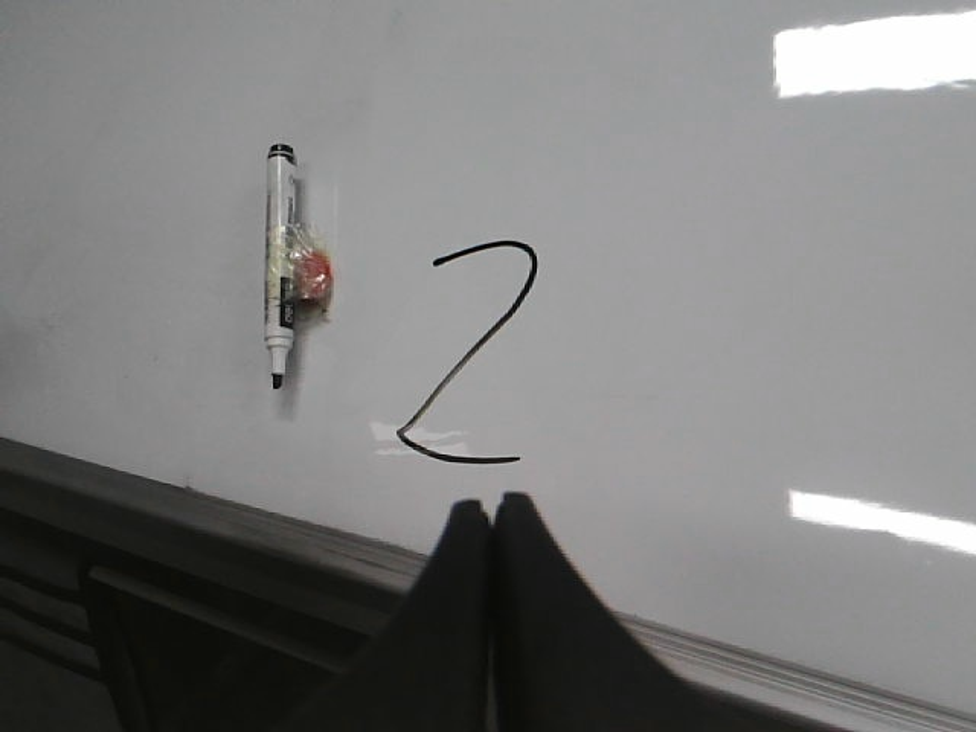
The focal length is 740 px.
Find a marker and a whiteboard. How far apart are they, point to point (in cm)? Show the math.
Marker: at (279, 270), depth ~ 39.9 cm
Whiteboard: at (740, 331), depth ~ 31.1 cm
Gap in the image plane ~ 21.9 cm
Depth gap = 39.9 - 31.1 = 8.8 cm
Total distance = sqrt(gap in the image plane**2 + depth gap**2) = sqrt(21.9**2 + 8.8**2) = 23.6 cm
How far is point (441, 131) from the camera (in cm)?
40.4
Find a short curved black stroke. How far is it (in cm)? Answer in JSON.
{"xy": [493, 244], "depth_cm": 37.3}
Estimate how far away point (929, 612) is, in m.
0.262
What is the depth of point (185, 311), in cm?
45.9
